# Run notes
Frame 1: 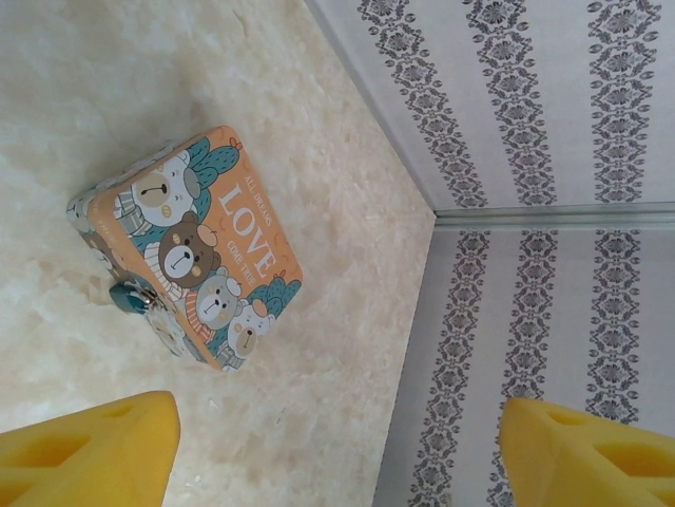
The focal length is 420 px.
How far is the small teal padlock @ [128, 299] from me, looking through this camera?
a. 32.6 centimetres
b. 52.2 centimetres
a
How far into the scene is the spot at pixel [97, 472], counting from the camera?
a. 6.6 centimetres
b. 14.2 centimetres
a
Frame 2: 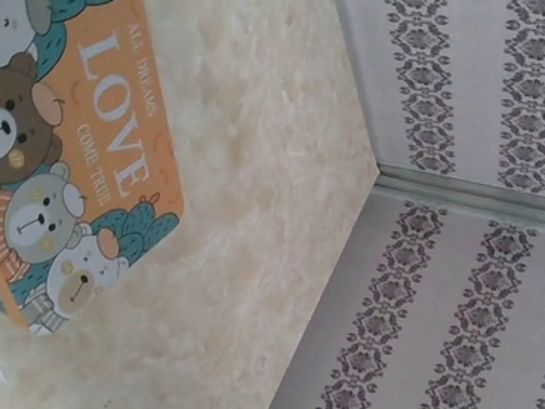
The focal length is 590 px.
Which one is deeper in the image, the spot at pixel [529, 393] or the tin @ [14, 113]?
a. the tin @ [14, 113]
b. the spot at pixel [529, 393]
b
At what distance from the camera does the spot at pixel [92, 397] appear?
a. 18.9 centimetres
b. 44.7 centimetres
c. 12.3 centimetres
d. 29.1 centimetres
b
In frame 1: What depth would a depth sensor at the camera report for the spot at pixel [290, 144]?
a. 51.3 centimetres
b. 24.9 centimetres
a
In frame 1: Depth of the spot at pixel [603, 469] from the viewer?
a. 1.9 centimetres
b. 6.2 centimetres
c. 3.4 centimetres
b
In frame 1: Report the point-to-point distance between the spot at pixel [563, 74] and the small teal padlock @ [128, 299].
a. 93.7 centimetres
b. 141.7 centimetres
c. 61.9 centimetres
c
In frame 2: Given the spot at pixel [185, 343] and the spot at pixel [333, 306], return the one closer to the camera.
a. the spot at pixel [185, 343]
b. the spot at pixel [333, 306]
a
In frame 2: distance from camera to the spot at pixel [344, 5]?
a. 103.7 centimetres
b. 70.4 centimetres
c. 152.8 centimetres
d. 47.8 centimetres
b
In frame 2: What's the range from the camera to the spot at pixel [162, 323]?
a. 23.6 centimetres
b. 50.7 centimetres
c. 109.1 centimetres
b
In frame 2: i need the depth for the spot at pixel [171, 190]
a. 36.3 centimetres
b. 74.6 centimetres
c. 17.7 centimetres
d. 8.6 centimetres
a
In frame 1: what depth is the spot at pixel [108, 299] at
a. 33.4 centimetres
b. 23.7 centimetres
a
